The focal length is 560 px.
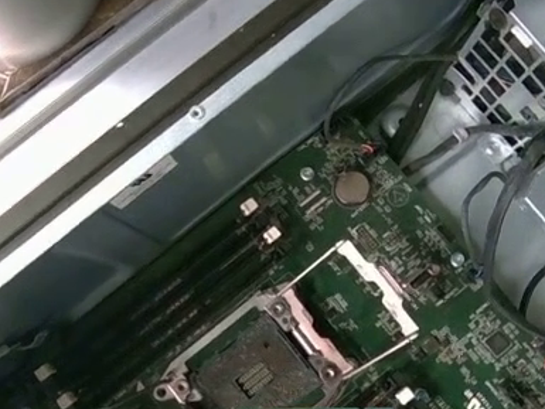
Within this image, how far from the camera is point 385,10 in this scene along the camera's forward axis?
0.826 feet

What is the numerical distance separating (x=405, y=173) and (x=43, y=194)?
224mm

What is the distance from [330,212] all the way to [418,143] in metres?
0.07

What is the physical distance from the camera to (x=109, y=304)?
326 millimetres

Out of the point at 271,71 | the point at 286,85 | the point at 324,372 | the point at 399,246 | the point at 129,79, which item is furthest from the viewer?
the point at 129,79

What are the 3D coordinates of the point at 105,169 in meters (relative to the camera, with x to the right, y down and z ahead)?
(-0.055, -0.011, 0.186)

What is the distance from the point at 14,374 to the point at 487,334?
10.88 inches

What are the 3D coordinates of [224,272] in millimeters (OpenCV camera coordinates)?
(-28, 40, 326)

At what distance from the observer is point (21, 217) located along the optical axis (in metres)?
0.18

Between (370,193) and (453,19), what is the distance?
115 millimetres

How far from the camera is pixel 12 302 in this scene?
0.24 meters

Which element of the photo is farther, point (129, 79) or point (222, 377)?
point (129, 79)

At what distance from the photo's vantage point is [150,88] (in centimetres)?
37.4

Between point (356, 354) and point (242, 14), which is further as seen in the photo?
point (242, 14)

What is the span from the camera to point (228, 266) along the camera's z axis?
0.33 metres

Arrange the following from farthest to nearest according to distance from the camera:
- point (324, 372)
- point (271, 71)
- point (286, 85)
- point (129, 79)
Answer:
point (129, 79)
point (324, 372)
point (286, 85)
point (271, 71)

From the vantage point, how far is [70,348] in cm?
32.2

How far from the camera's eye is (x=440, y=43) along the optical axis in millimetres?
351

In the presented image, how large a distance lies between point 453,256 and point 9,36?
295 millimetres

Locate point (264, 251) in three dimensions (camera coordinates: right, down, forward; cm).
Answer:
(-0.5, 2.7, 32.2)

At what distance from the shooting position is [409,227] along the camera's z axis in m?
0.33

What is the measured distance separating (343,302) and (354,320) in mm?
12

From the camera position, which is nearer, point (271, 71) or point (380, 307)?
point (271, 71)
